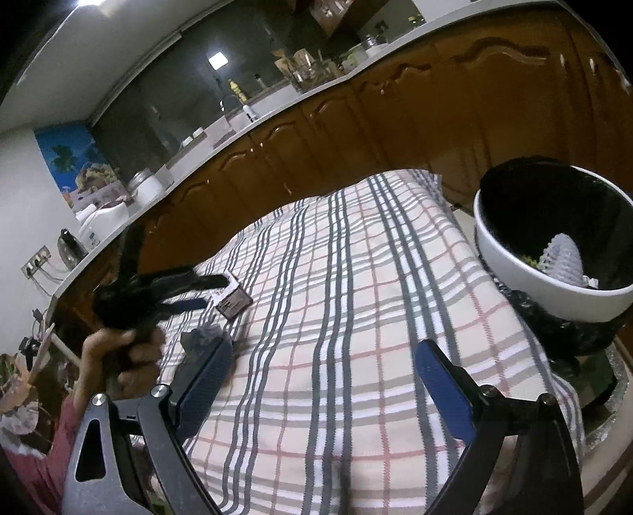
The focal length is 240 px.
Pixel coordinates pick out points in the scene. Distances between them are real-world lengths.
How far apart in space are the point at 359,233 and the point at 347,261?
0.049 metres

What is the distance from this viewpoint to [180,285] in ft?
0.743

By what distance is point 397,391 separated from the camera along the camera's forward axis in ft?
0.452

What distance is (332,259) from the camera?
29.5cm

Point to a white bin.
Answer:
(554,285)

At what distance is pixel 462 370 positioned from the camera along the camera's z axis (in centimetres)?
7.5

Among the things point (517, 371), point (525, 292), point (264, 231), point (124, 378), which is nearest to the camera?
point (517, 371)

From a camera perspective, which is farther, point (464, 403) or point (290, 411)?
point (290, 411)

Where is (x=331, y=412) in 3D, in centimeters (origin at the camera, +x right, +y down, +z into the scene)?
(0.7, 9.9, 15.2)

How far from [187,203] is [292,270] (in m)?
1.478

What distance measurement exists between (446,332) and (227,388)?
0.212 m

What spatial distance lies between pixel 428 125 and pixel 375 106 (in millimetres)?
478

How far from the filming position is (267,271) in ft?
1.200

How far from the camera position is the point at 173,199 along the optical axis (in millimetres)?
1390

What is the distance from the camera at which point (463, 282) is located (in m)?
0.161

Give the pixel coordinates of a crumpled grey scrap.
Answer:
[201, 337]

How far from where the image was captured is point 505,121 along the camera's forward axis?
0.393 meters

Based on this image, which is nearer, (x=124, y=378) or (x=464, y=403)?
(x=464, y=403)

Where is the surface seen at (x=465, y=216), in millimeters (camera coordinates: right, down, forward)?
(638, -247, 917)
